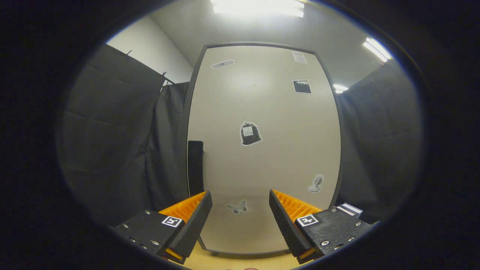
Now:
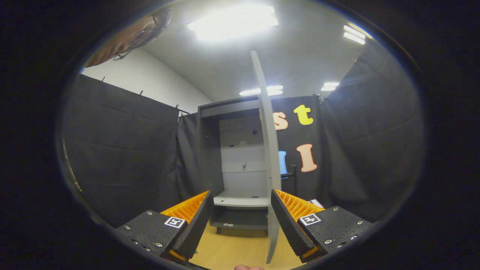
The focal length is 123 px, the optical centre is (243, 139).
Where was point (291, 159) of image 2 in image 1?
hidden
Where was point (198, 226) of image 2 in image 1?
on the gripper
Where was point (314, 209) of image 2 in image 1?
on the gripper
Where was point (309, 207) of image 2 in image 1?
on the gripper
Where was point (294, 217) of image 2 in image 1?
on the gripper
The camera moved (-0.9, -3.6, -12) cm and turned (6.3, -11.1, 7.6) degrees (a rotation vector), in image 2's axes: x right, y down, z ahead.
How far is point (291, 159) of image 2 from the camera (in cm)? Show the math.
Same point in image 1: hidden, so can't triangulate
Estimated depth ≈ 108.0 cm
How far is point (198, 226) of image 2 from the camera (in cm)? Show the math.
Same point in image 1: it moves with the camera, so can't triangulate
Estimated depth ≈ 7.5 cm
